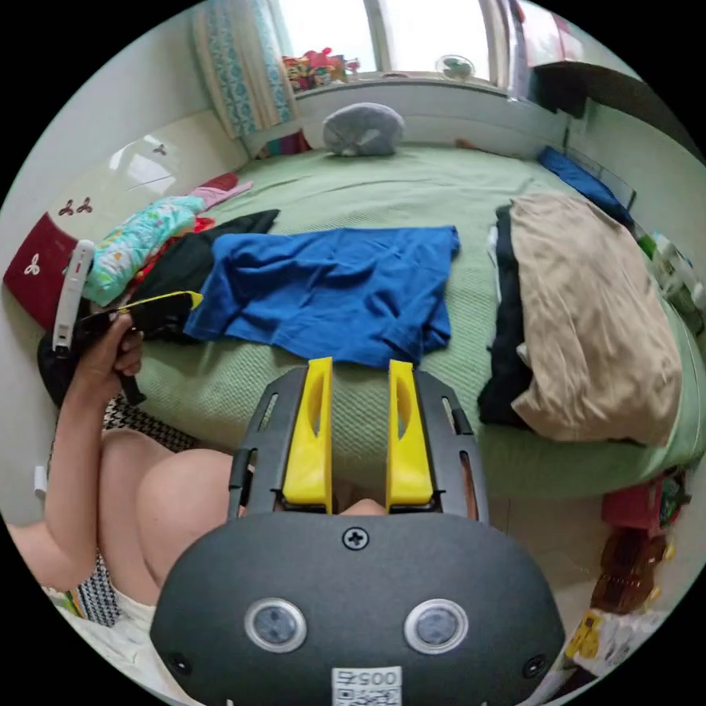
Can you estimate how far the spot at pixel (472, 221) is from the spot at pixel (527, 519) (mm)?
About 826 mm

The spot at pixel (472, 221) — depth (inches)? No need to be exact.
About 15 in

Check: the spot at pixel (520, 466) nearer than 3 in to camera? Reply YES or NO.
NO

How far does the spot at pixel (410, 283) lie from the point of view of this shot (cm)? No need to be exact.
About 31 cm

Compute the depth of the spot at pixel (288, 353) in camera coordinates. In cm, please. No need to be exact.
About 29 cm

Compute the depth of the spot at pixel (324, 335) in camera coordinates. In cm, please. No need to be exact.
About 29 cm

